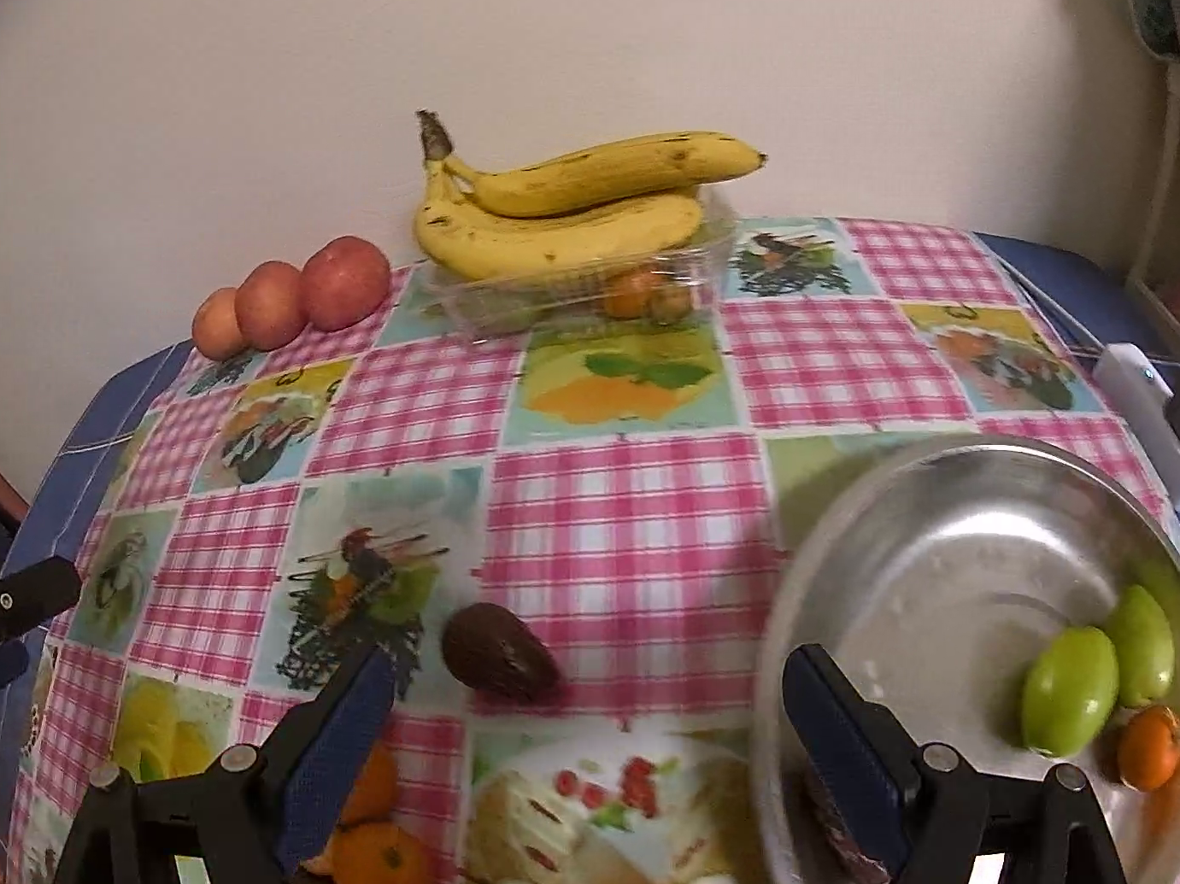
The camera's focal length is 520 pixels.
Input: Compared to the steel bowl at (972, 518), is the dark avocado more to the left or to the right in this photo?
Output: left
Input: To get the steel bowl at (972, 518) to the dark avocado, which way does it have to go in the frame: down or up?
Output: down
